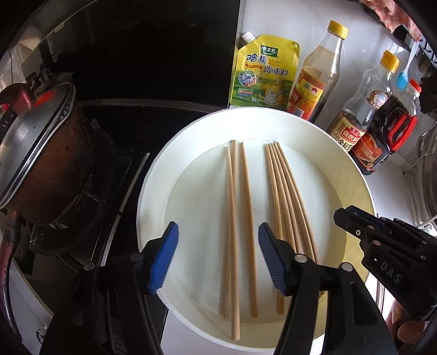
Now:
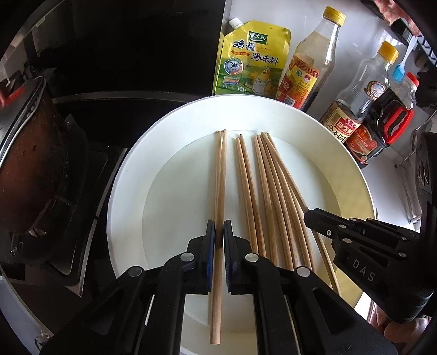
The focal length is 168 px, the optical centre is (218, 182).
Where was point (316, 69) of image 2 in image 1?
[322, 82]
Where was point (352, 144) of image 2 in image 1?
[358, 151]
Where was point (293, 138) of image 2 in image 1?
[301, 146]
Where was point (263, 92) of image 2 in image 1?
[275, 103]
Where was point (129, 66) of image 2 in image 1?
[150, 75]
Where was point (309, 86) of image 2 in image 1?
[316, 98]
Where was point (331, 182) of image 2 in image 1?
[336, 188]
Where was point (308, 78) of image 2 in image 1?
[315, 91]
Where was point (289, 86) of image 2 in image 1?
[298, 98]
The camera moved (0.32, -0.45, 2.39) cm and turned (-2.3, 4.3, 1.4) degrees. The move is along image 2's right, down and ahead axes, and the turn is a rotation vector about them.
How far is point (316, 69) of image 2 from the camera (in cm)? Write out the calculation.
In image 1: (322, 82)
Lens distortion: too large to triangulate
Depth by eye ~ 16.9 cm
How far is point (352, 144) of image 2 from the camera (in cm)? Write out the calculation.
In image 1: (358, 151)
Lens distortion: too large to triangulate
Depth by eye ~ 25.9 cm
